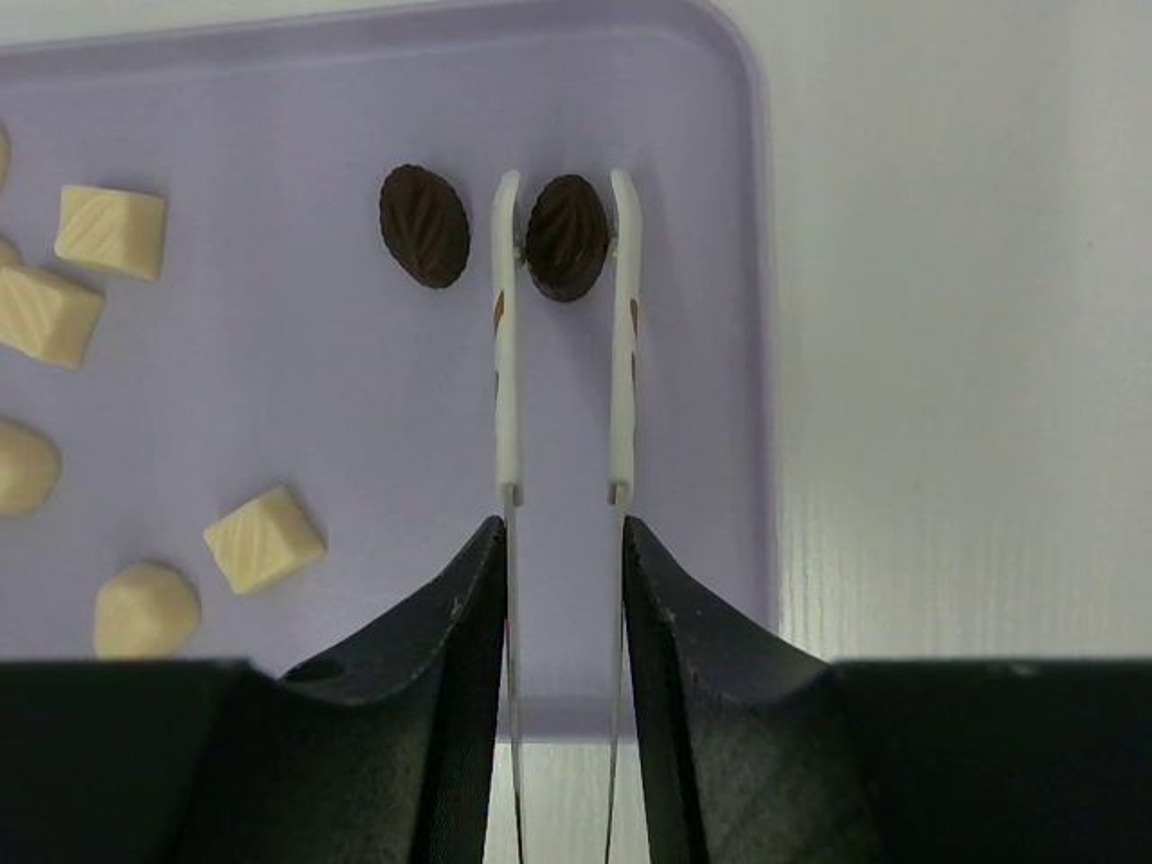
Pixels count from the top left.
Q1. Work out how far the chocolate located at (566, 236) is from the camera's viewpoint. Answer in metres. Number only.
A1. 0.194

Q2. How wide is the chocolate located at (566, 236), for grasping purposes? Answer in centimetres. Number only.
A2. 2.4

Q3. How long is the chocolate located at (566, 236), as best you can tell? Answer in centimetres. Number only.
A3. 3.5

